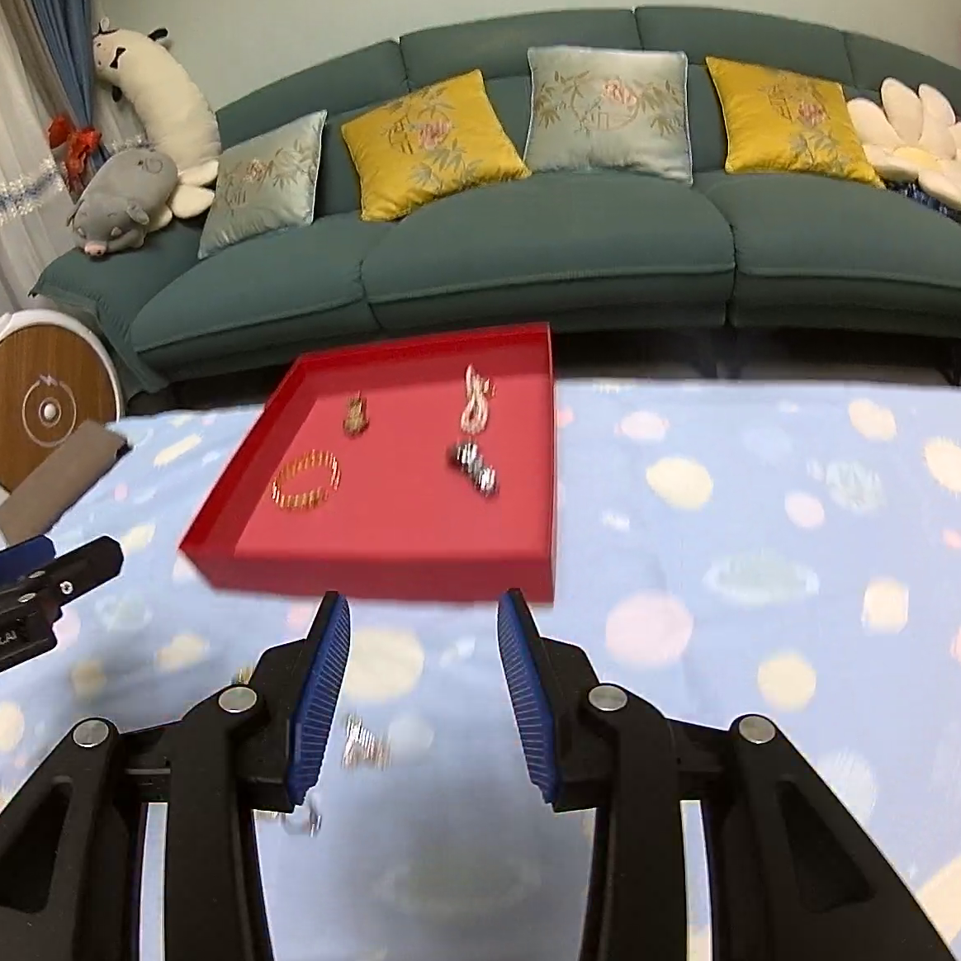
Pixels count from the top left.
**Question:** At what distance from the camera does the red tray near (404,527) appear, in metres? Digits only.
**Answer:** 0.345

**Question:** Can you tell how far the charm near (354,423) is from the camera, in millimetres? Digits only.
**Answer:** 439

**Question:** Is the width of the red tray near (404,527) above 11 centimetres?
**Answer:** Yep

